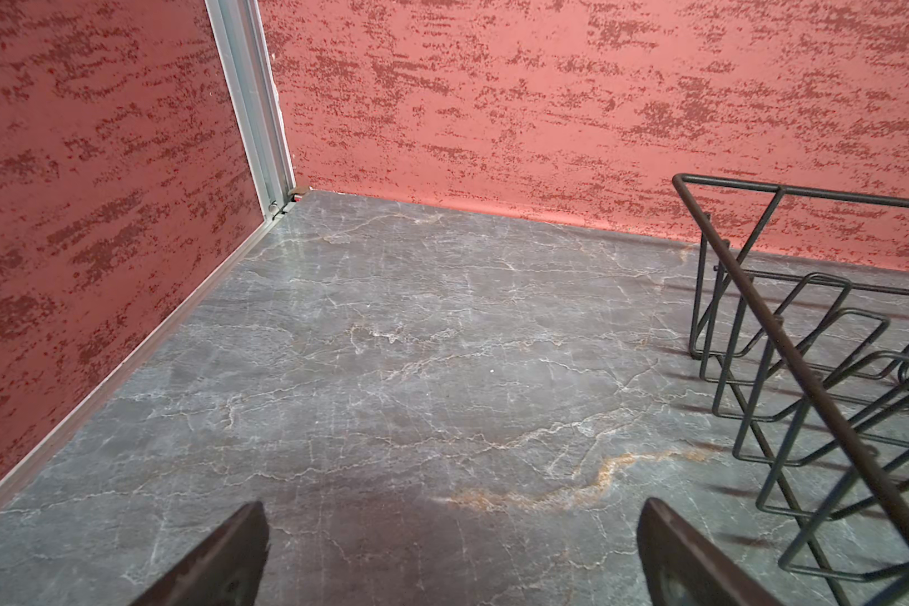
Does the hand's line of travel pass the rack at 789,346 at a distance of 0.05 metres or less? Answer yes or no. No.
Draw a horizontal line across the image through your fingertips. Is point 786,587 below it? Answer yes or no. Yes.
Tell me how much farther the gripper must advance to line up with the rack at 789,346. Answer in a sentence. I'd say 0.049 metres.
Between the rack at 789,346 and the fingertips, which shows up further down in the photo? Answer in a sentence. The fingertips are further down in the photo.
